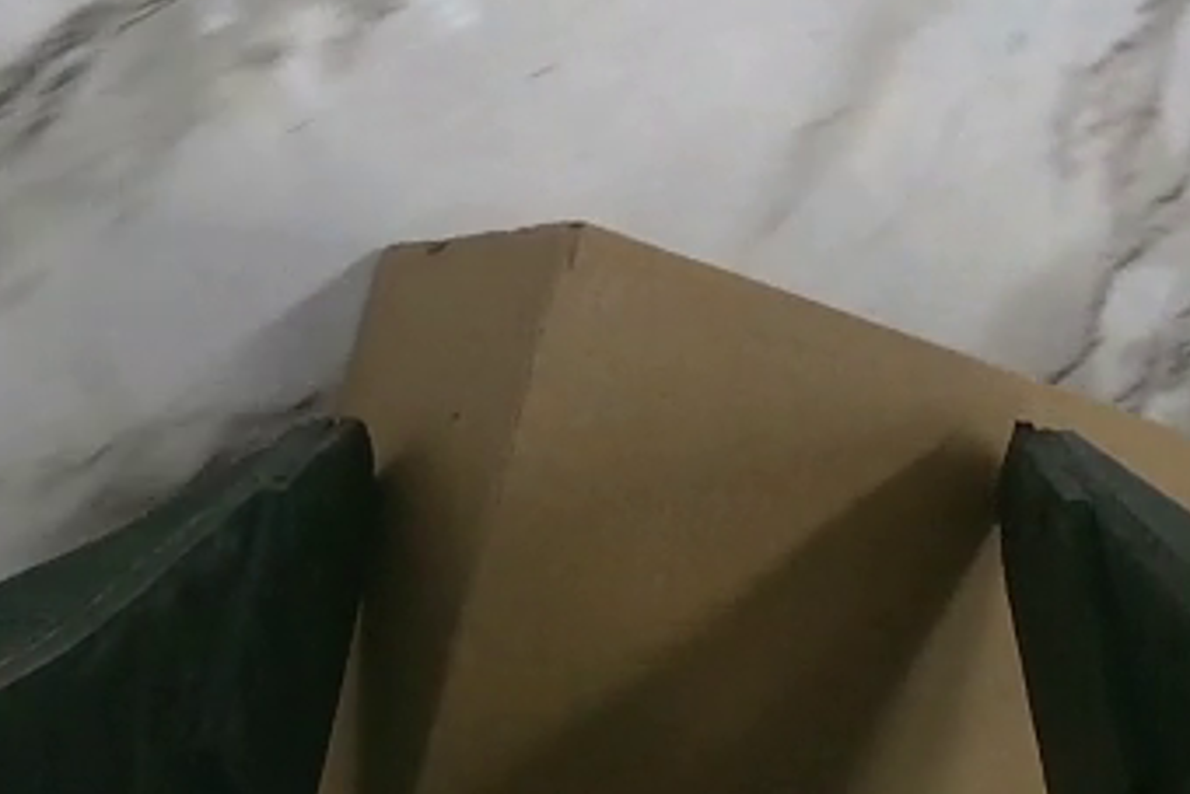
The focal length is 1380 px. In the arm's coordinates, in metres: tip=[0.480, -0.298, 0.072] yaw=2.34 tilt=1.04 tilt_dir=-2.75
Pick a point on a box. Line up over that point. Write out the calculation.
Box: pixel (684, 718)
Going straight down, the gripper lands at: (684, 463)
Gap right in the image ≈ -0.007 m
Gap up in the image ≈ -0.023 m
Image right, in the arm's axes = (cos(yaw), sin(yaw)) = (cos(2.34), sin(2.34)) = (-0.696, 0.718)
Image up, in the arm's axes = (-sin(yaw), cos(yaw)) = (-0.718, -0.696)
Move = gap right × image right + gap up × image up = -0.007 × (-0.696, 0.718) + (-0.023) × (-0.718, -0.696) = (0.021, 0.011) m
New position = tip + move = (0.480, -0.298) + (0.021, 0.011) = (0.501, -0.287) m
Distance to move = √(0.021² + 0.011²) = 0.024 m
Lined up before the move (within 0.02 m)? 0.024 ≥ 0.02, so no
